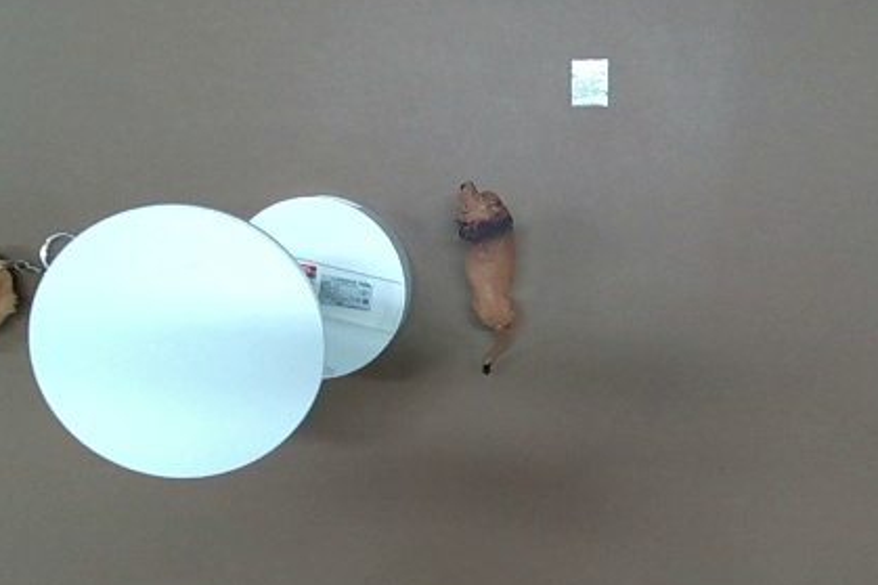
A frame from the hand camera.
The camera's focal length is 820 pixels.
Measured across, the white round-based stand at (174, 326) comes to 11.8cm.
